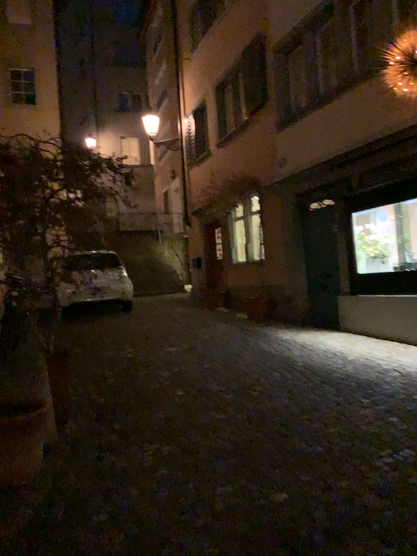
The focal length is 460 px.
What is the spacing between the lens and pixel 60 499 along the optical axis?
2629 millimetres

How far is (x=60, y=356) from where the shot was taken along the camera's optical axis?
150 inches

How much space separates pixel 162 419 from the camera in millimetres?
3885

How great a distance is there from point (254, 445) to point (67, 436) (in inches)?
56.8

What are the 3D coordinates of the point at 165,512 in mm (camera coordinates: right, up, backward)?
(-228, -1288, -2471)

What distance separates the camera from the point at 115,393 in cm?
472

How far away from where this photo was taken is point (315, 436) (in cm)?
329

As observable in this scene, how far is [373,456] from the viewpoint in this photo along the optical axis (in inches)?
113

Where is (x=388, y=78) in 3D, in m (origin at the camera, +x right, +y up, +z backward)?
(1.81, 1.93, -4.60)

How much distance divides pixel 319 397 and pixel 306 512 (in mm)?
1810

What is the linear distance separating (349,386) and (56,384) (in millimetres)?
2618

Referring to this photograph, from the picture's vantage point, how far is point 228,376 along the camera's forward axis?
16.3ft

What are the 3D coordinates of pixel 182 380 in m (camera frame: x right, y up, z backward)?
(-0.27, -1.17, -4.97)

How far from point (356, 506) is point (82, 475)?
1652mm

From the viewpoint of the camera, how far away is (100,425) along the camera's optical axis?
12.5ft

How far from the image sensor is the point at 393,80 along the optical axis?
4555 millimetres
